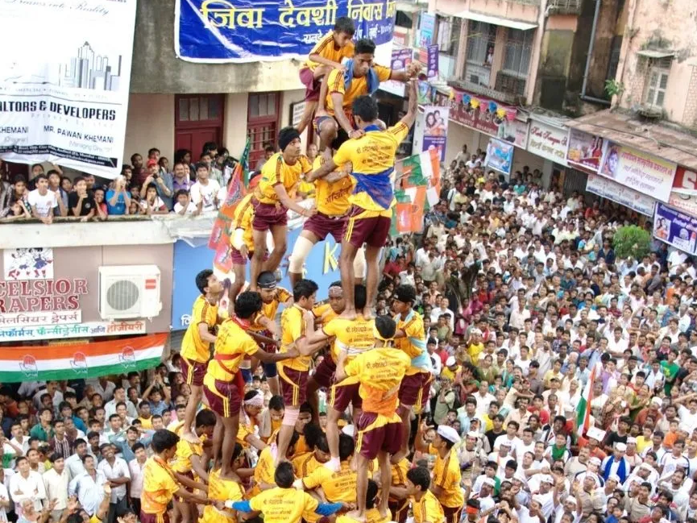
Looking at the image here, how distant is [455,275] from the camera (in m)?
19.0

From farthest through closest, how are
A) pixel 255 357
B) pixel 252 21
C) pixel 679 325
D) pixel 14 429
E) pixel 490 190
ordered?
pixel 490 190
pixel 679 325
pixel 252 21
pixel 14 429
pixel 255 357

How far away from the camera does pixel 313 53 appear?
10.8 metres

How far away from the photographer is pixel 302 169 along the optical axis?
1055 cm

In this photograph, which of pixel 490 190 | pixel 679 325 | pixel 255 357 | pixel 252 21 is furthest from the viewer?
pixel 490 190

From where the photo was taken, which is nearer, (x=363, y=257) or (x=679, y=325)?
(x=363, y=257)

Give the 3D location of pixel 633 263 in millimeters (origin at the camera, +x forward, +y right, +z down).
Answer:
(21243, 6497, 55)

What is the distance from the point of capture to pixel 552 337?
1609 centimetres

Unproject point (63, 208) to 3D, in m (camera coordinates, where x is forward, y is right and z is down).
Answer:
(13.67, -4.24, -0.79)

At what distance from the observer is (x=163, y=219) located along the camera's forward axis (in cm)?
1415

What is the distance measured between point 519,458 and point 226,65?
754cm

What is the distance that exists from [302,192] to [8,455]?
5056mm

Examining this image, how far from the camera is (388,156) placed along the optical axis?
952 cm

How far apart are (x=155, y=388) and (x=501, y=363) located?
17.9ft

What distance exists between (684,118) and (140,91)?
15.9m

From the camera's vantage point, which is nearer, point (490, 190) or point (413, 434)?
point (413, 434)

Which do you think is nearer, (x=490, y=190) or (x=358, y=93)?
(x=358, y=93)

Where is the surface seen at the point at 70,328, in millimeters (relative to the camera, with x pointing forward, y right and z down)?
(14218, -4298, 1034)

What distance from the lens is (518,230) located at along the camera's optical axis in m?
23.0

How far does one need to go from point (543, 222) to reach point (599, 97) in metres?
6.46

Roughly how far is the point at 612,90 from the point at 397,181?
11292mm

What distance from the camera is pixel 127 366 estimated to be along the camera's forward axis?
14.4m

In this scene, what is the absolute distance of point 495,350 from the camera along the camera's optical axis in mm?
15720
